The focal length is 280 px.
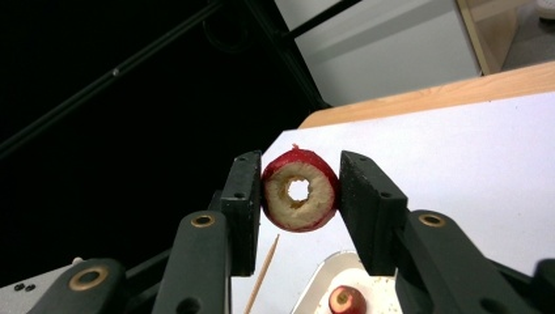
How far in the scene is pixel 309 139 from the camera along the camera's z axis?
557 mm

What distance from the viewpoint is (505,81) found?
1.224 feet

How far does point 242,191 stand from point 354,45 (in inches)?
68.08

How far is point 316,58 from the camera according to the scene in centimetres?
182.0

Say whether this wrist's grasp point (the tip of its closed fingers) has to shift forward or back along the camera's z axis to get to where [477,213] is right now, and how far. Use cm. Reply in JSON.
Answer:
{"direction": "forward", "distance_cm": 12.6}

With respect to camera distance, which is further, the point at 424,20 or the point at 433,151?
the point at 424,20

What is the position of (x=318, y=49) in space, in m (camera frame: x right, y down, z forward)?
(0.264, -0.676, 1.762)

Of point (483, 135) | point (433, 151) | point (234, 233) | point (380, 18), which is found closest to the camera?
point (234, 233)

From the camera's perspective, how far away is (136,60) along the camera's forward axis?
123.4 centimetres

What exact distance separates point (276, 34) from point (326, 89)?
0.56 m

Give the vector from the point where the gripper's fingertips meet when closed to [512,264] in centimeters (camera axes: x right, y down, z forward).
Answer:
(15.5, 6.6, 8.3)

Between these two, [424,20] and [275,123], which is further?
[275,123]

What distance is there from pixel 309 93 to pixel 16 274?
1.55 meters

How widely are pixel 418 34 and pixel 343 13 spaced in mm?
407

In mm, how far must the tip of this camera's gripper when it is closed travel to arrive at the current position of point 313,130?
475

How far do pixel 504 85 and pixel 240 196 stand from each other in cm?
43.7

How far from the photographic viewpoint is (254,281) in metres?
0.34

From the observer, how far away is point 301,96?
65.38 inches

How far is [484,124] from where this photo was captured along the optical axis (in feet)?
1.01

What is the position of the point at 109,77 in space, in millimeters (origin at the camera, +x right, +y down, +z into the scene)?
(-694, -332, 1174)

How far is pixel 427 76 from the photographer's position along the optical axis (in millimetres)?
1486

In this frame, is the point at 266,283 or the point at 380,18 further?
the point at 380,18

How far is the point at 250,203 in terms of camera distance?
7.3 centimetres

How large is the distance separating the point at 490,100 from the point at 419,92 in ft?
0.43

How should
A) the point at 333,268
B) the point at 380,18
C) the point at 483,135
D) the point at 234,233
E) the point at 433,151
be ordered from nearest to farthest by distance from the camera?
the point at 234,233
the point at 333,268
the point at 483,135
the point at 433,151
the point at 380,18

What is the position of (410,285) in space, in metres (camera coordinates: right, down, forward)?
(0.031, 0.030, 0.066)

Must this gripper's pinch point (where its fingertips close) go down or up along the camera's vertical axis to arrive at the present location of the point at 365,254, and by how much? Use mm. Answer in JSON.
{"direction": "down", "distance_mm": 19}
